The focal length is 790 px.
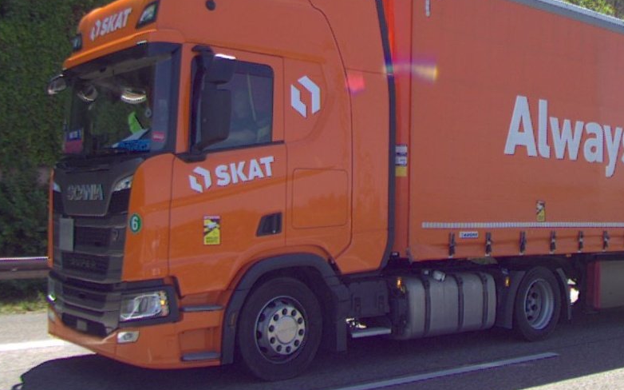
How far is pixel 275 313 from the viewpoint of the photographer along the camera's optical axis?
6989 mm

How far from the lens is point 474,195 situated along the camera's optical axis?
8.59 m

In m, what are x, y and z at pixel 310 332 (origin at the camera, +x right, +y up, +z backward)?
(0.00, -1.22, -7.29)

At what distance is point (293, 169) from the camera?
23.6ft

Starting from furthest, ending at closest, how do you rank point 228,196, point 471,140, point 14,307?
point 14,307, point 471,140, point 228,196

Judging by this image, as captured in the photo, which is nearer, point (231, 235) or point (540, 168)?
point (231, 235)

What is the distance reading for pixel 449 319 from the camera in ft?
27.7

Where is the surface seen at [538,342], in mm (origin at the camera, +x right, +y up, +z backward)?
(2582, -1617, -8863)

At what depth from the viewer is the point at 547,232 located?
30.8 ft

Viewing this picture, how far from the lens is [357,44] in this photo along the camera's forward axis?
769cm

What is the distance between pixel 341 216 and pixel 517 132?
8.97 ft

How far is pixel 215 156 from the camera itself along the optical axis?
6.83m

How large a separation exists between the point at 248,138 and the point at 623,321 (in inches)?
256

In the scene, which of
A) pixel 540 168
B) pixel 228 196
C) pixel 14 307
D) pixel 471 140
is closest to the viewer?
pixel 228 196

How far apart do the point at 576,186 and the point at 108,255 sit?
222 inches

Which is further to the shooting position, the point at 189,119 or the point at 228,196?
the point at 189,119

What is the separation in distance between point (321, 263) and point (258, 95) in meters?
1.84

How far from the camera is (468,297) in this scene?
8.64 meters

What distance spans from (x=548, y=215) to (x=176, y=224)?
15.3 ft

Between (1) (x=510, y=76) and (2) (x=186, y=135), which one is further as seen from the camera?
(1) (x=510, y=76)

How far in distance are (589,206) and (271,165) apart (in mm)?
4830

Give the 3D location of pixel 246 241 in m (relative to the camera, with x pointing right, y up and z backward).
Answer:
(-0.56, -0.39, -6.95)

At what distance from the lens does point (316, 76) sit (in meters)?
7.42
